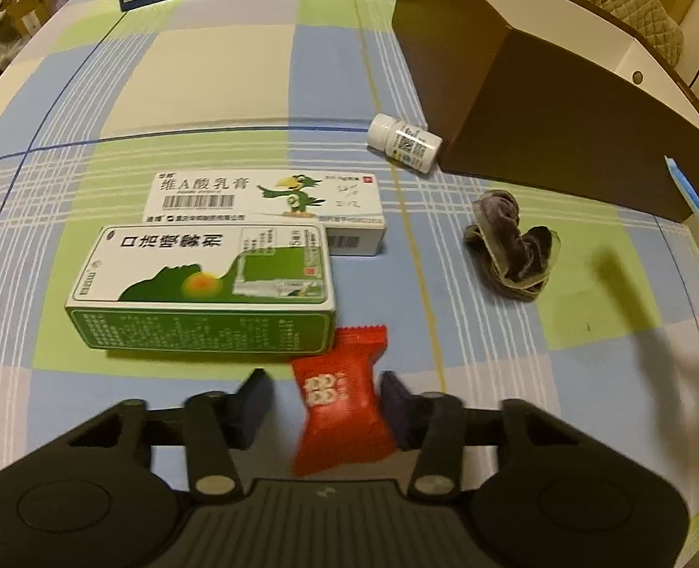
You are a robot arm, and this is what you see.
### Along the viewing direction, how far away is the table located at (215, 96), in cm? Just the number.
25.2

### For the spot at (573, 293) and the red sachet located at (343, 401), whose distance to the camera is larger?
spot at (573, 293)

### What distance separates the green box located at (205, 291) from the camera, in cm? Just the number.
13.9

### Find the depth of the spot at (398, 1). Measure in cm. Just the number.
32.0

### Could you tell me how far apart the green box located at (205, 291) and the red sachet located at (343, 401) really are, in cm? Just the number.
7.0

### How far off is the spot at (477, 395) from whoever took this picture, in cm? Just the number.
18.2

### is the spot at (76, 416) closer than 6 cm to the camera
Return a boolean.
false

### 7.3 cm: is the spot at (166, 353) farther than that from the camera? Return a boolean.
true

